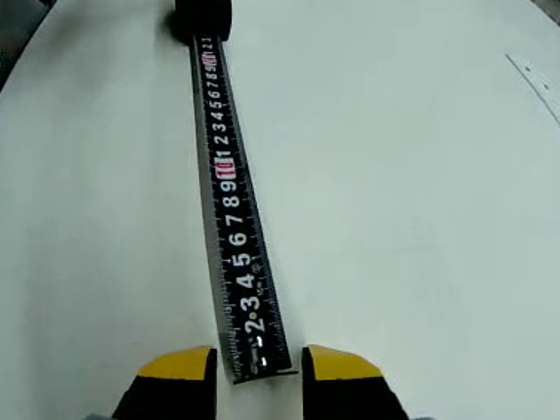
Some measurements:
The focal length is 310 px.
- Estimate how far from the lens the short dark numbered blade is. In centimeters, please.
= 13.1
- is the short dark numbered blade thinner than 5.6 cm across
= yes
